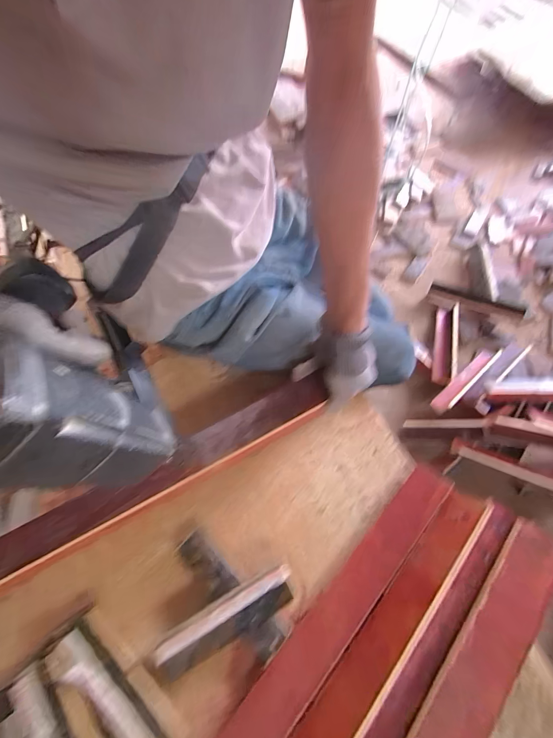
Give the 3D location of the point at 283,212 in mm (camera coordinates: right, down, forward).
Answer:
(12, -262, 485)

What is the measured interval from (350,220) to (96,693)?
57.0cm

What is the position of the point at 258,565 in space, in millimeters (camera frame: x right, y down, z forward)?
(-23, 254, 373)

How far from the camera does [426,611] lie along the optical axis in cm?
30.9

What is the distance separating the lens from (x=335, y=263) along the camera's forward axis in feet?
1.065

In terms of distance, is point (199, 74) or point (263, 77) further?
point (263, 77)

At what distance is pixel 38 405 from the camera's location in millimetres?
156

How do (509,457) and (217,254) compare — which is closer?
(217,254)

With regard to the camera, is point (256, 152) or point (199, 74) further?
point (256, 152)

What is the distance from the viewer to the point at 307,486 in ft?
1.376

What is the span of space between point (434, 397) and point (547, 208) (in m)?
1.182

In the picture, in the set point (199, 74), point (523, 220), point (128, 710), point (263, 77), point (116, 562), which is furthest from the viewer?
point (523, 220)

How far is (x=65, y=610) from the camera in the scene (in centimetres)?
36.0

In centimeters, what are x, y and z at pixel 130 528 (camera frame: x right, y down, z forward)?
(-20.3, 22.1, 40.1)

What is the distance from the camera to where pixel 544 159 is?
1.477 meters

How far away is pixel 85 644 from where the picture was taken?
1.080ft

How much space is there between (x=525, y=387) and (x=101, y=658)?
4.190 feet

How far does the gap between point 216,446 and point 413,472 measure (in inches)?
11.49

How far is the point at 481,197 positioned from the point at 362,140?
1668mm

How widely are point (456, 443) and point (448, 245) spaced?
3.166 feet

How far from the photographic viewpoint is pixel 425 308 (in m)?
1.265

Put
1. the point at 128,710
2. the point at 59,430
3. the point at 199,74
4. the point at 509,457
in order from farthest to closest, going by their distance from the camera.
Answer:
the point at 509,457, the point at 128,710, the point at 199,74, the point at 59,430

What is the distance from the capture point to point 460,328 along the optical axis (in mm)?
1185
